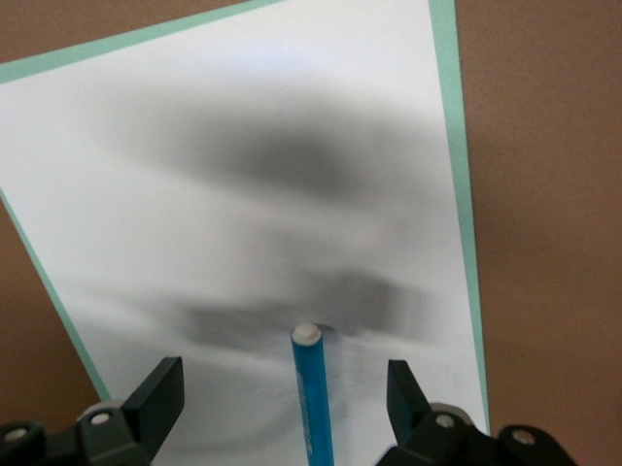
Question: Can you tell how far the sheet @ (243, 175) is from the camera? Reply in plain English.
Answer: Measured from the camera, the sheet @ (243, 175) is 178 mm away.

Question: distance from camera to the spot at pixel (413, 192)? Reply in plain English.
Answer: The spot at pixel (413, 192) appears at a camera distance of 179 mm.

Question: Which is nearer to us in this shot, the spot at pixel (605, 59) or the spot at pixel (284, 382)? Reply in plain English.
Answer: Of the two, the spot at pixel (605, 59) and the spot at pixel (284, 382), the one nearest the camera is the spot at pixel (605, 59).

Question: Tell me the distance from the viewpoint to the spot at pixel (146, 67). Reply in plain English.
Answer: The spot at pixel (146, 67) has a depth from the camera of 164 mm.

Question: 400 mm: is the spot at pixel (201, 170) farther than that from the camera?
Answer: No

Question: depth from camera for the spot at pixel (552, 188)
Reply in plain English.
Answer: In this image, the depth of the spot at pixel (552, 188) is roughly 179 mm.

Question: how far away is the spot at pixel (562, 130) from the camera in this shot
Reply in plain English.
Answer: The spot at pixel (562, 130) appears at a camera distance of 170 mm.

